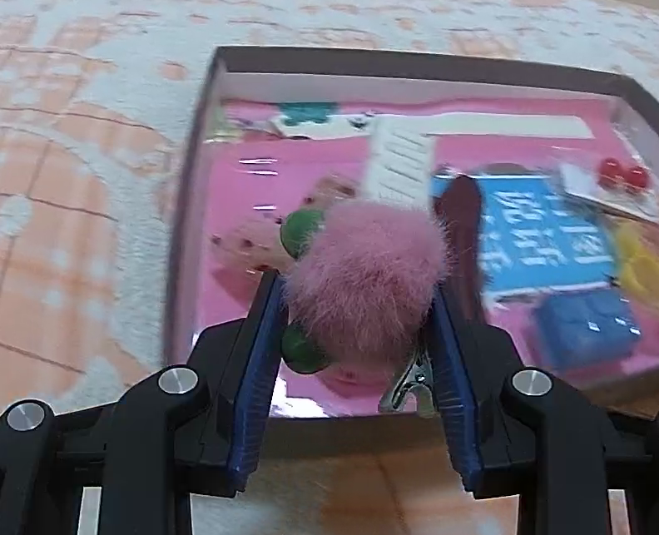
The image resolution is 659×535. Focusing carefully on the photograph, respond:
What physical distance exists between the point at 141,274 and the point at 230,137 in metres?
0.106

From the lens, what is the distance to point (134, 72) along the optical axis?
31.7 centimetres

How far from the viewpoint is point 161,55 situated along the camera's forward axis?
1.099ft

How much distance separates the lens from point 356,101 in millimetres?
313

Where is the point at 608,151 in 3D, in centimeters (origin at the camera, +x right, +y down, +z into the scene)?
(19.3, -7.3, 31.1)

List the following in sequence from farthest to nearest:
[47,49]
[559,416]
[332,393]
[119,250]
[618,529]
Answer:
[47,49], [119,250], [332,393], [618,529], [559,416]

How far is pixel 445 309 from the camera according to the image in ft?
0.317

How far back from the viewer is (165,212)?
23.9cm

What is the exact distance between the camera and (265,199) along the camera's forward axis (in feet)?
0.829

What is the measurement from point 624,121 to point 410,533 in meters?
0.325

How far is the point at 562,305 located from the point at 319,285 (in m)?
0.136

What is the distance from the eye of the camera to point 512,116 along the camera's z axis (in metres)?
0.322

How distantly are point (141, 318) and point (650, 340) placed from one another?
22.4cm

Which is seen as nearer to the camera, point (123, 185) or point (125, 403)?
point (125, 403)

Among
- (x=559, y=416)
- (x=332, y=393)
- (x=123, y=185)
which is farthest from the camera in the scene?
(x=123, y=185)

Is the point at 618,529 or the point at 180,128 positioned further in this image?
the point at 180,128

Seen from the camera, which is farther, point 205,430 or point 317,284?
point 317,284

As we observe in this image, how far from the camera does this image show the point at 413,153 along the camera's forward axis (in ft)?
0.633

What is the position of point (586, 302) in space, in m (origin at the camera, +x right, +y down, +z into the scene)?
(0.105, 0.018, 0.194)

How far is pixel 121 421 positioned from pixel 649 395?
209mm

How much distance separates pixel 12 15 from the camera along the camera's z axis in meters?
0.366

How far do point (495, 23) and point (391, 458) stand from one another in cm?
40.5

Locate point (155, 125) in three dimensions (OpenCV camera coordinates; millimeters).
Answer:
(-103, -80, 281)
